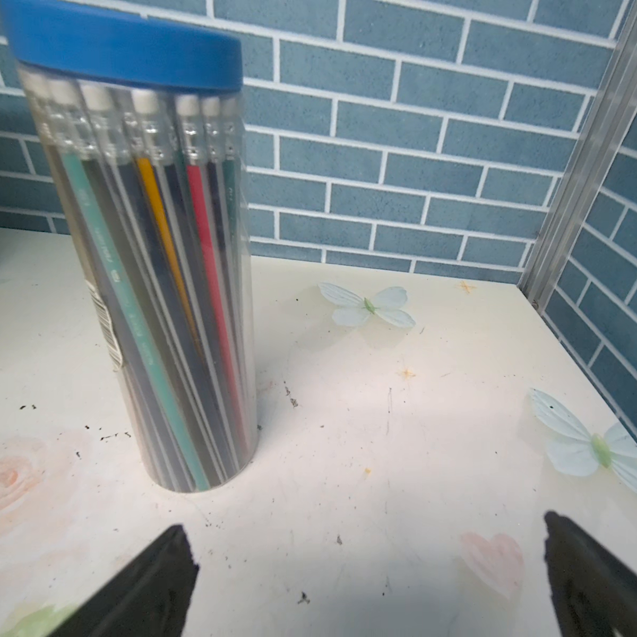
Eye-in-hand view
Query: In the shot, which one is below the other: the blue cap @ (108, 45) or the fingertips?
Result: the fingertips
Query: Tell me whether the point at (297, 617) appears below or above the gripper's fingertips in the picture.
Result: below
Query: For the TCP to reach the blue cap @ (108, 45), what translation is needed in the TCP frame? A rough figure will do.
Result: 7 cm left, 11 cm up, 6 cm forward
